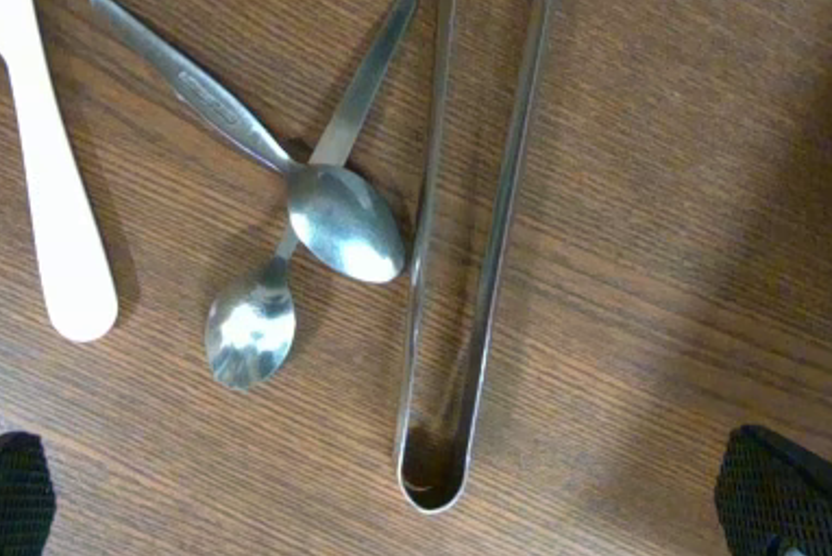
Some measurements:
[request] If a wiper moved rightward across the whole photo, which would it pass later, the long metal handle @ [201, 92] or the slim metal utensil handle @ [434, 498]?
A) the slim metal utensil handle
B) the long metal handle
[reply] A
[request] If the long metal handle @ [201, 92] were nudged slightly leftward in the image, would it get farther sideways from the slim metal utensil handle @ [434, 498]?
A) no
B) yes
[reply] B
